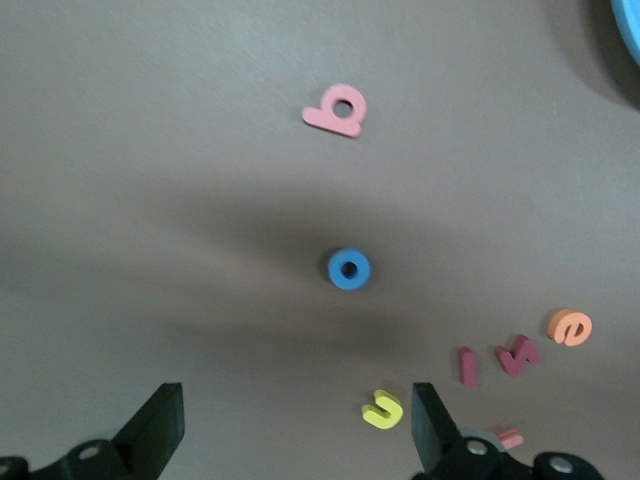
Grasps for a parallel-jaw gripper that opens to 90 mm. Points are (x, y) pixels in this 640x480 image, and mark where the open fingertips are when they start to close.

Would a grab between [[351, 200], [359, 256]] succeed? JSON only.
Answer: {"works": false, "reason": "finger_hits_object"}

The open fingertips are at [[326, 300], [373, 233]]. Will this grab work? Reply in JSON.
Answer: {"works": true}

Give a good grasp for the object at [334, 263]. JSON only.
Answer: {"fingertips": [[313, 280], [382, 252]]}

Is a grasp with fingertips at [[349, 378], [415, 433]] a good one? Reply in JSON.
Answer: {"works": true}

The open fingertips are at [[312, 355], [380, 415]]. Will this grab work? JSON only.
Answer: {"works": false, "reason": "finger_hits_object"}

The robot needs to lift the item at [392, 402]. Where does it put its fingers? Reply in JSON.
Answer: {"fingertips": [[348, 418], [414, 398]]}

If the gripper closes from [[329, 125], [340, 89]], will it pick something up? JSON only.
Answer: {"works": false, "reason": "too_narrow"}

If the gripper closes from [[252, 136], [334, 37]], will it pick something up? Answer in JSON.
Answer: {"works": false, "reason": "misses"}

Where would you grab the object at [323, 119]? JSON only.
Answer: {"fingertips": [[323, 149], [347, 65]]}

